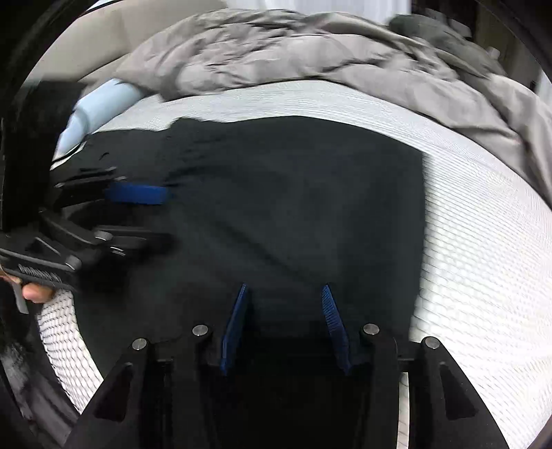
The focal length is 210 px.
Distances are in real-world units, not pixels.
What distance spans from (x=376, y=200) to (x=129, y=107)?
2.862 ft

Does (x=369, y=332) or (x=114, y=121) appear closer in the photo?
(x=369, y=332)

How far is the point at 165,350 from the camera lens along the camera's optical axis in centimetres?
7.5

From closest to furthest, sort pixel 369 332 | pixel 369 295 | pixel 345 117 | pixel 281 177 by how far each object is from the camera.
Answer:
pixel 369 332
pixel 369 295
pixel 281 177
pixel 345 117

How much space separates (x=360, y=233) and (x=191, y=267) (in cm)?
12.5

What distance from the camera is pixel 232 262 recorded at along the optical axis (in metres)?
0.143

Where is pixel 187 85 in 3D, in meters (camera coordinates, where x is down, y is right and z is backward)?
(-0.418, -0.266, -0.446)

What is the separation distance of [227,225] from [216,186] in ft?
0.156

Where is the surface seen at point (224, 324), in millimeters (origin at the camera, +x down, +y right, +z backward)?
(42, -27, -91)

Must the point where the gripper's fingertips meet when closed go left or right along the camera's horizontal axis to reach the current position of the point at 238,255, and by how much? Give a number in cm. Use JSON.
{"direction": "left", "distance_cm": 3.1}

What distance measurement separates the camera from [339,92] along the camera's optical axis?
391mm

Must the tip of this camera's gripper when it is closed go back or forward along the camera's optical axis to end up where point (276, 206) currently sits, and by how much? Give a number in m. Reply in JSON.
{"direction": "forward", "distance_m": 0.035}

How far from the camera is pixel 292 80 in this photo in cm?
46.1

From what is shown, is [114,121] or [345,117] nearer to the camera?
[345,117]

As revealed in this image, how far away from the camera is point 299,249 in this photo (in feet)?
0.468

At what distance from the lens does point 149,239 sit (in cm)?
14.2

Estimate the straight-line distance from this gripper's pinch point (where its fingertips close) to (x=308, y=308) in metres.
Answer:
0.019

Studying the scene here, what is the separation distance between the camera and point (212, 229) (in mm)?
157

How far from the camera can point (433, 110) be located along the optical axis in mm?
310

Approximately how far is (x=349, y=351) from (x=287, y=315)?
5.9 cm

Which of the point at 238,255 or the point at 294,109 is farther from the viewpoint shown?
the point at 294,109

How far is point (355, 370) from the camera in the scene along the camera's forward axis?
0.067 m

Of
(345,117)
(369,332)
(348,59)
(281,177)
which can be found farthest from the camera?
(348,59)

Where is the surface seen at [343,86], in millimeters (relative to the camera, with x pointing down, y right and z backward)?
(-361, 151, -416)

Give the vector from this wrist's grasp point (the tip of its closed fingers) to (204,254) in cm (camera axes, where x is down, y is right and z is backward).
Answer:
(-2.2, -5.7, -1.8)

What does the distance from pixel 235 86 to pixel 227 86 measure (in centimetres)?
2.3

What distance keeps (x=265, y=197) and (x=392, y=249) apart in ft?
0.347
